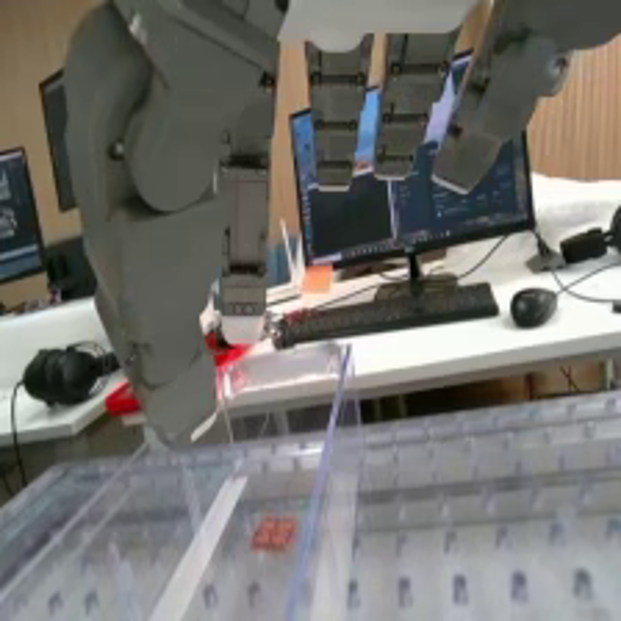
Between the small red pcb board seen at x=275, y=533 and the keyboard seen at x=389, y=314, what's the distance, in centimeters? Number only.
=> 58.3
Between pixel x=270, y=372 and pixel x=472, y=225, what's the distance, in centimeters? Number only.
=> 72.3
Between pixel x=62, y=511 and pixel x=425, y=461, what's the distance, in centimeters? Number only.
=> 28.0
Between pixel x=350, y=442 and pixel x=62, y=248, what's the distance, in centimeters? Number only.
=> 118.5
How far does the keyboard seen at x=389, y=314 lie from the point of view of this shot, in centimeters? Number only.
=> 77.3
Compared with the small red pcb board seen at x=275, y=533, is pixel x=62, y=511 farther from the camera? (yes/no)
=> Yes.
